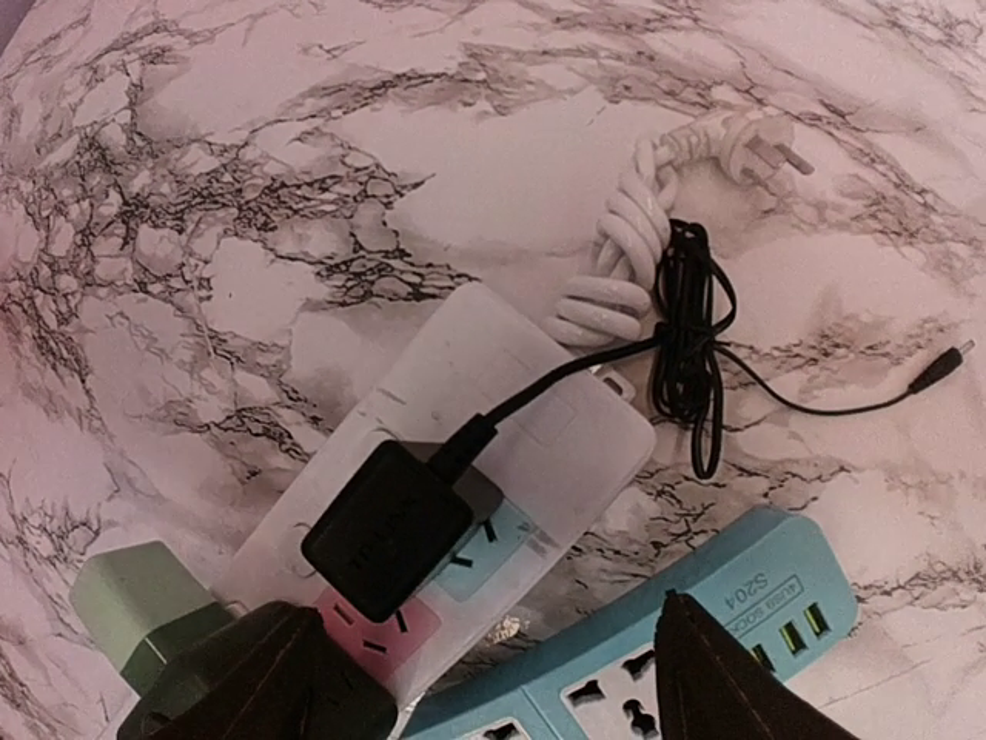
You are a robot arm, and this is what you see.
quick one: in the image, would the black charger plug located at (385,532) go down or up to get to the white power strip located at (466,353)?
up
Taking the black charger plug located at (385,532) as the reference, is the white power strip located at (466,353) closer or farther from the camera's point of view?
farther
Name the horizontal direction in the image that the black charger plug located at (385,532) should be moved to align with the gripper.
right
